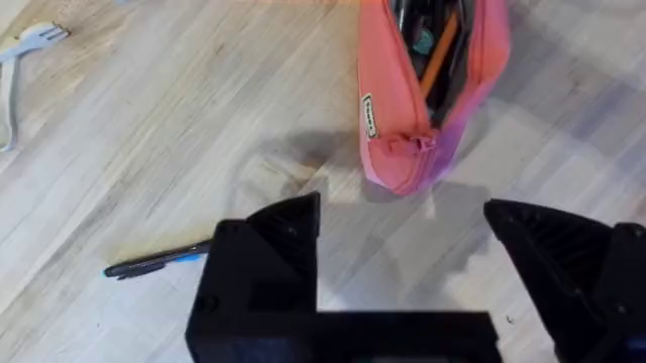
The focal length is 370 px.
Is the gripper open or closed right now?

It is open.

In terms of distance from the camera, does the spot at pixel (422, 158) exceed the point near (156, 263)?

No.

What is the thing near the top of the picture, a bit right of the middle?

It is a pink zippered pouch with pens or similar items inside.

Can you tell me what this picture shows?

A black gripper is held over a pale wooden surface with a dark pen, an open pink zippered pouch and some white plastic utensils on it.

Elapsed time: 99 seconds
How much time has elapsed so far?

99 seconds have elapsed.

